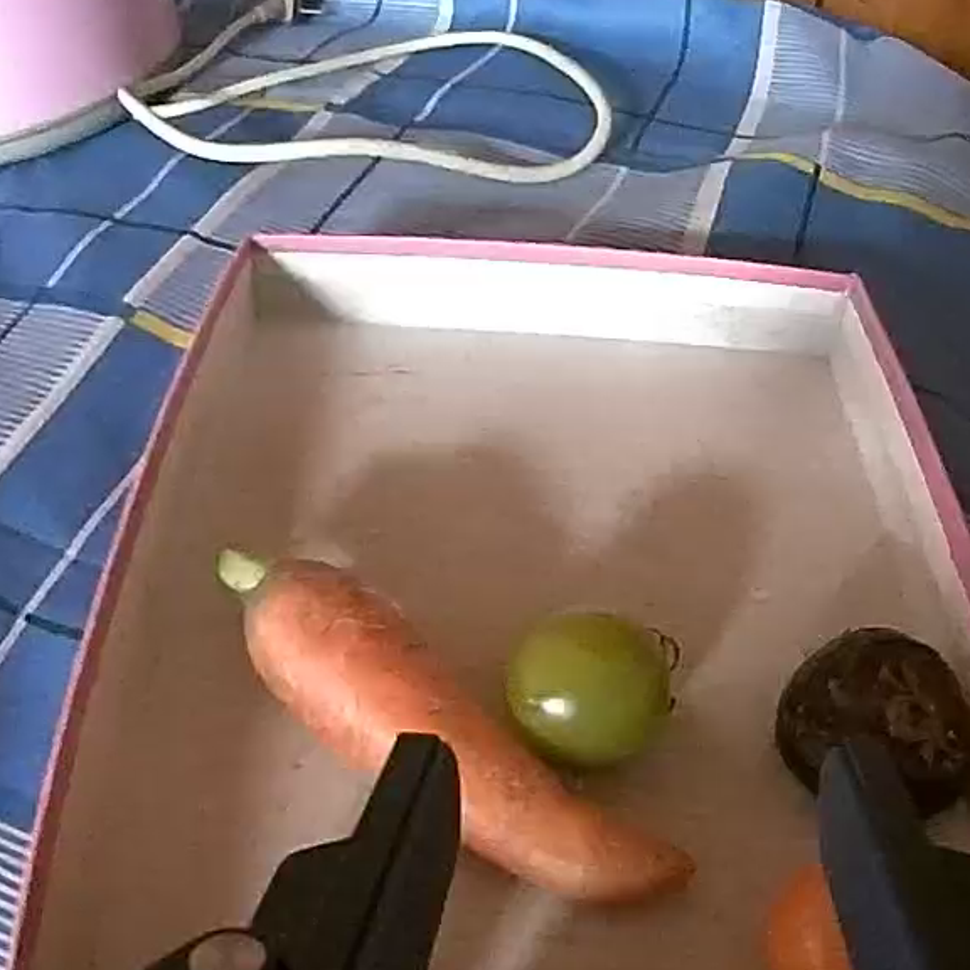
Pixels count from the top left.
From the camera's viewpoint, should the round green tomato seen at (591, 679) be moved right or left to close the sideways gap to the long orange carrot?
[A] right [B] left
Answer: B
If the dark wrinkled fruit seen at (891, 686) drifted to the right in the image, would it gain clearance from the long orange carrot?
[A] no [B] yes
Answer: B
If a scanner moves across this frame right to left, which of the dark wrinkled fruit seen at (891, 686) or the round green tomato seen at (591, 679) gets scanned earlier?
[A] the round green tomato [B] the dark wrinkled fruit
Answer: B
